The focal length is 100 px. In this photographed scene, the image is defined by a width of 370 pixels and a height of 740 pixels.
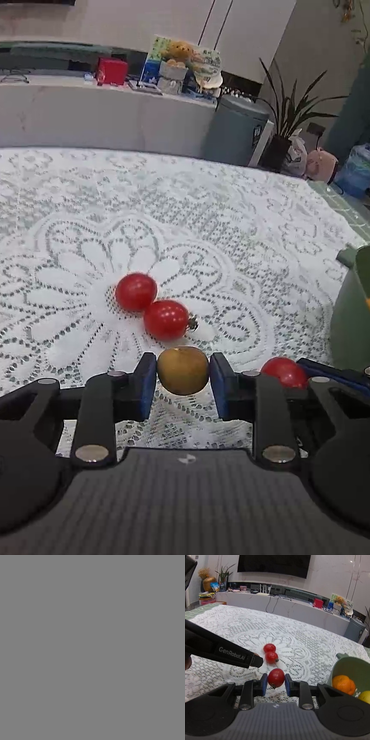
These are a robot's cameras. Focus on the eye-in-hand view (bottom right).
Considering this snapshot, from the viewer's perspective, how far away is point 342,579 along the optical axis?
46.81 inches

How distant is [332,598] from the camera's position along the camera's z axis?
1.41m

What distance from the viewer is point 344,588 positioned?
1256 mm

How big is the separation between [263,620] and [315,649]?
0.831 feet

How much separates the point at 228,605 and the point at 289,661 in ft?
6.29

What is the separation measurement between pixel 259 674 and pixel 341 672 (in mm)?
177

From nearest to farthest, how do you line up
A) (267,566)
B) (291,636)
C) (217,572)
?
(291,636), (267,566), (217,572)

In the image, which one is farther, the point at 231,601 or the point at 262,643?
the point at 231,601

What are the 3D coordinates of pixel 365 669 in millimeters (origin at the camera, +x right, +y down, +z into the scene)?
(210, 50, 187)

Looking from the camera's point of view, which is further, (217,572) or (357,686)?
(217,572)

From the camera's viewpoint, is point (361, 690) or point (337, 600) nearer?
point (361, 690)

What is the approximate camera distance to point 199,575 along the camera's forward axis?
1488 millimetres

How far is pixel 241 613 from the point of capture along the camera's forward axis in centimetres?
49.5

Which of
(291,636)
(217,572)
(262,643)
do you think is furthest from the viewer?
(217,572)

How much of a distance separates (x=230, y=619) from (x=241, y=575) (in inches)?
70.10

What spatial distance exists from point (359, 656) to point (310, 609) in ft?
3.92

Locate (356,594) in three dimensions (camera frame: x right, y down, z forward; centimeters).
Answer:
(129.3, -88.5, 121.7)

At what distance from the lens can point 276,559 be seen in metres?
1.24

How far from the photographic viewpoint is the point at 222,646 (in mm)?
75

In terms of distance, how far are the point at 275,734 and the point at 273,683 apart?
9.9cm

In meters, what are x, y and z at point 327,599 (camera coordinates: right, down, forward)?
(0.820, -0.793, 1.483)

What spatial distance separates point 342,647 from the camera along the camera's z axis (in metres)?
0.39

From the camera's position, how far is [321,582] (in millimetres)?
1333
